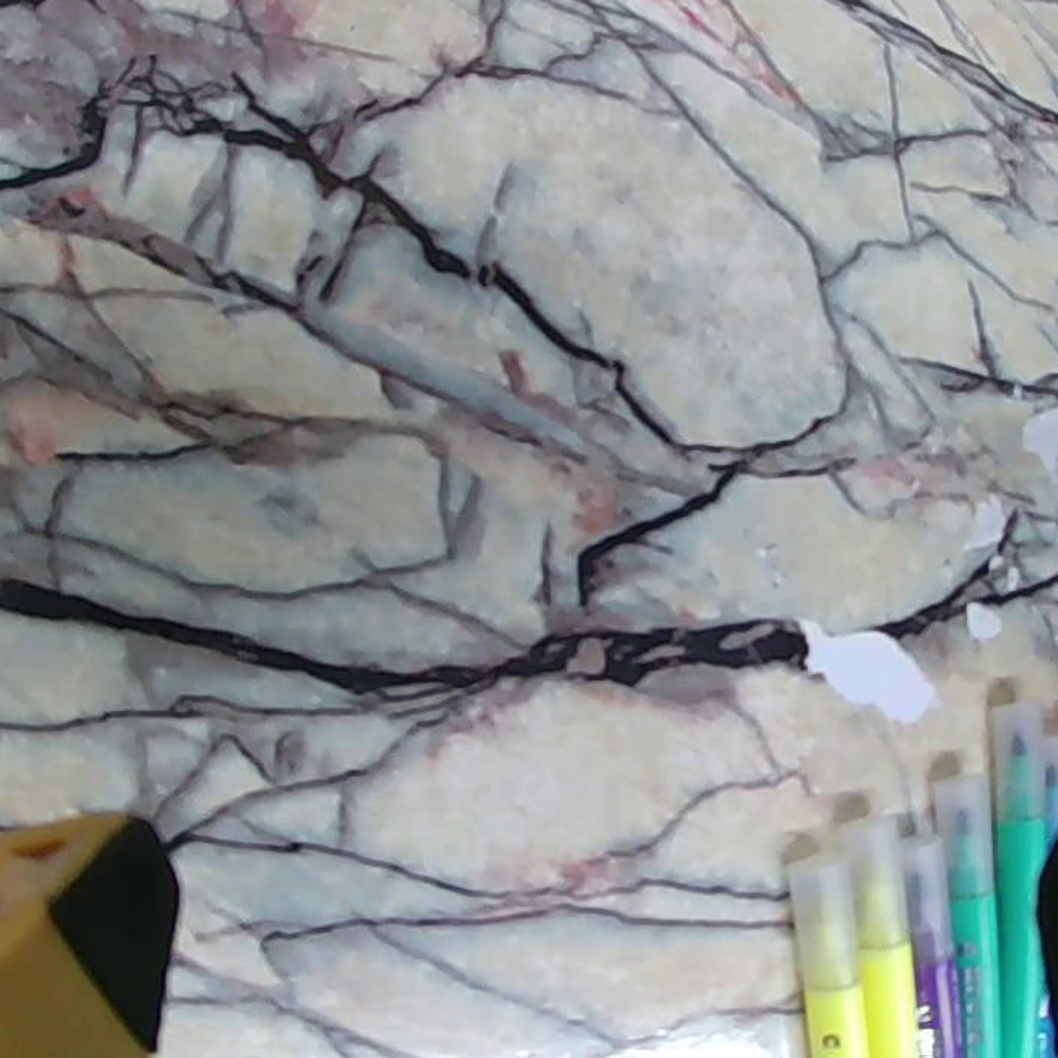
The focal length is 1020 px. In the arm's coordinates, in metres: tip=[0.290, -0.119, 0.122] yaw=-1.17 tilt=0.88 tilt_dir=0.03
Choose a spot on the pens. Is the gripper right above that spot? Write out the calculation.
Pens: at (943, 934)
Going straight down, the gripper lands at: (332, 779)
Offset right in the picture: about 0.157 m
Offset up in the picture: about -0.052 m
Picture right, in the arm's axes = (cos(yaw), sin(yaw)) = (cos(-1.17), sin(-1.17)) = (0.390, -0.921)
Picture up, in the arm's axes = (-sin(yaw), cos(yaw)) = (0.921, 0.390)
Move = offset right * picture right + offset up * picture up = 0.157 * (0.390, -0.921) + (-0.052) * (0.921, 0.390) = (0.013, -0.165) m
New position = tip + move = (0.290, -0.119) + (0.013, -0.165) = (0.303, -0.284) m
Distance to move = sqrt(0.013^2 + (-0.165)^2) = 0.166 m
Lined up (within 0.02 m)? 0.166 >= 0.02, so no
